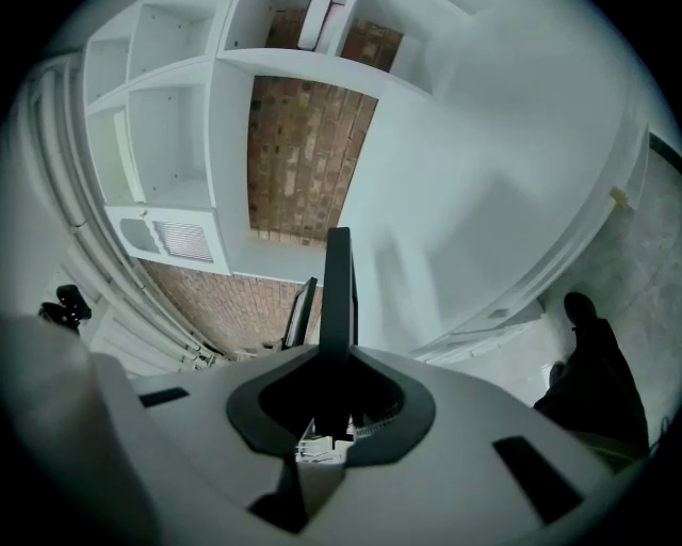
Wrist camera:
Q: Give me the depth of point <481, 318>. [mm]
A: 171
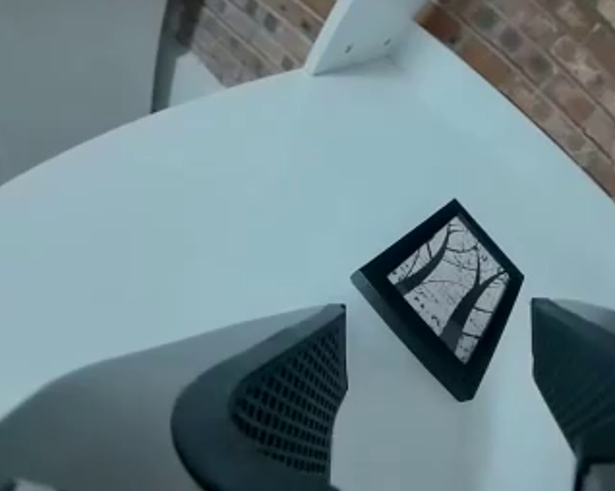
Q: Give me the depth of point <600, 138>. [mm]
A: 345
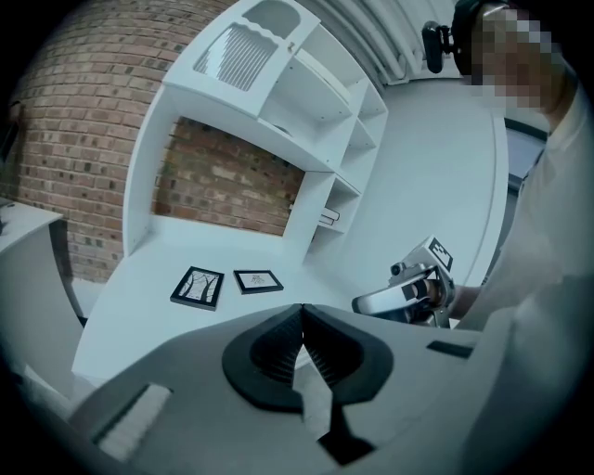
Q: Give me the depth of point <328, 135>. [mm]
A: 670
